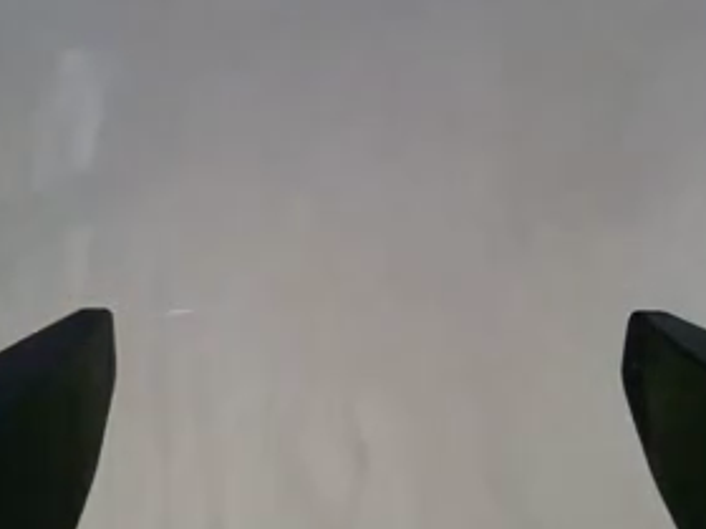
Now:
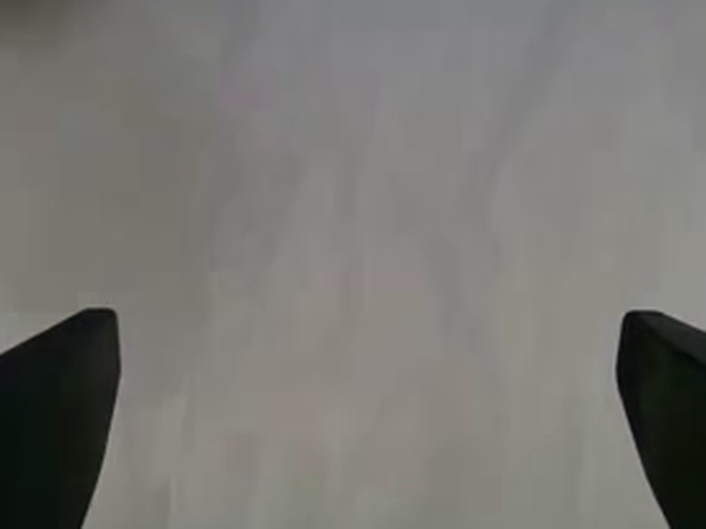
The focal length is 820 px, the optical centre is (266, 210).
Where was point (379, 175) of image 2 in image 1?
[250, 410]
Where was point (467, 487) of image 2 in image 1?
out of view
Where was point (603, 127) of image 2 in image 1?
[471, 309]
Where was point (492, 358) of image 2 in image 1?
out of view
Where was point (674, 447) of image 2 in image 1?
on the gripper
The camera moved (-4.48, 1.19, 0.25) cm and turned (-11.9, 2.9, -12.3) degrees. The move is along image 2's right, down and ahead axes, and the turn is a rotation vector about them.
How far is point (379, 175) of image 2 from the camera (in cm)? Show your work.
In image 1: (250, 410)
Lens distortion: small
With the camera's turn undone = (250, 410) rotated by (11.9, -2.9, 12.3) degrees = (186, 225)
Shift in x = 186 - 379 = -193 px
Pixels from centre = 186 - 266 = -80 px
Depth = (focal length * move right - pixels from centre * move ahead) / shift = (820 * (-4.48) - (-80) * 0.25) / (-193) = (-3673.6 - (-20)) / (-193) = -3653.6 / (-193) = 18.9 cm
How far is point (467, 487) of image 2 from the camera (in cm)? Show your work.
In image 1: out of view, so can't triangulate
Depth: about 15.8 cm
